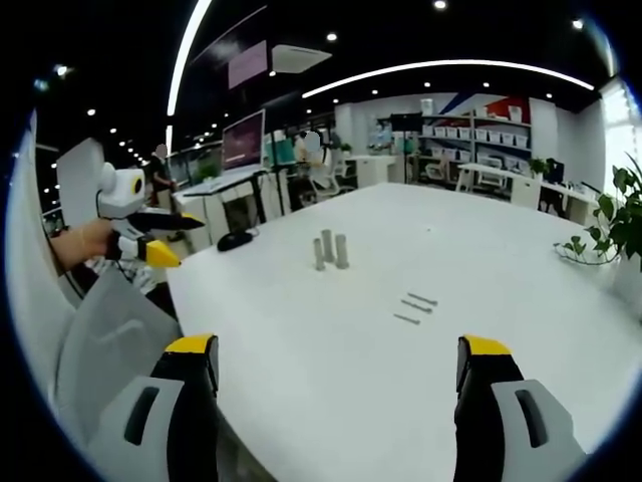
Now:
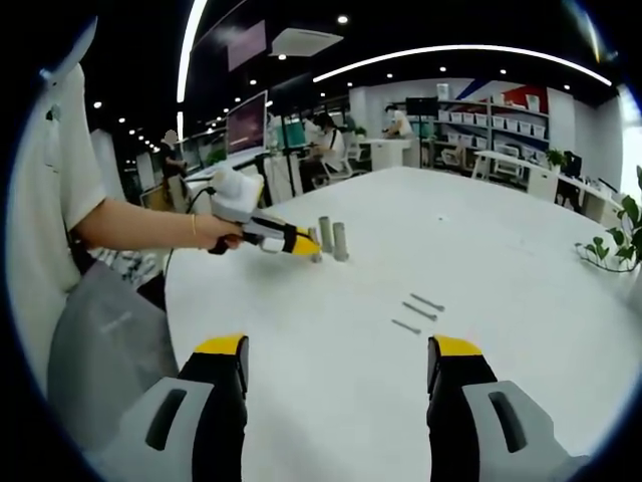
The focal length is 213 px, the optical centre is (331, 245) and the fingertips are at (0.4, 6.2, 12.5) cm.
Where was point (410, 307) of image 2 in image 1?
[408, 303]
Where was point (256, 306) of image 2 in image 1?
[261, 310]
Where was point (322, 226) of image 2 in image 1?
[324, 238]
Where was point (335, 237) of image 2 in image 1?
[337, 248]
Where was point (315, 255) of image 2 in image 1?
[318, 264]
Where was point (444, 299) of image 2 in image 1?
[437, 296]
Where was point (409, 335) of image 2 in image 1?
[409, 326]
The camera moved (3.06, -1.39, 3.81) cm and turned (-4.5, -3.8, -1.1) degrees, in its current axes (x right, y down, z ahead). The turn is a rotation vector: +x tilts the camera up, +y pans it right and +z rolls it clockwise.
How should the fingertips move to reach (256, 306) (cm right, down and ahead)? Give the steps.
Same point in image 1: (261, 310)
Lens distortion: too large to triangulate
Depth by eye ≈ 28.6 cm
Right of the camera ≈ -10.9 cm
Down from the camera ≈ 8.9 cm
Offset = (right, down, depth) - fingertips = (-10.9, 8.9, 28.6) - (0.4, 6.2, 12.5) = (-11.3, 2.7, 16.1) cm
Between the fingers? no
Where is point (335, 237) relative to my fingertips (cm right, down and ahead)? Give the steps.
Same point in image 1: (337, 248)
Lens distortion: small
Corrected for the turn = (337, 248) rotated by (4.5, 3.8, 1.1) degrees = (351, 231)
Parallax in x = 351 - 335 = 16 px
Pixels from centre = 351 - 331 = 20 px
Depth = (focal length · move right - pixels from centre · move ahead) / parallax = (213 · 3.06 - 20 · 3.81) / 16 = (651.78 - 76.2) / 16 = 575.58 / 16 = 36.0 cm
Right of the camera = (x - centre x) · depth / focal length = (335 - 331) · 36.0 / 213 = 0.7 cm
Down from the camera = (y - centre y) · depth / focal length = (237 - 245) · 36.0 / 213 = -1.4 cm
Offset = (right, down, depth) - fingertips = (0.7, -1.4, 36.0) - (0.4, 6.2, 12.5) = (0.3, -7.6, 23.5) cm
Between the fingers? no
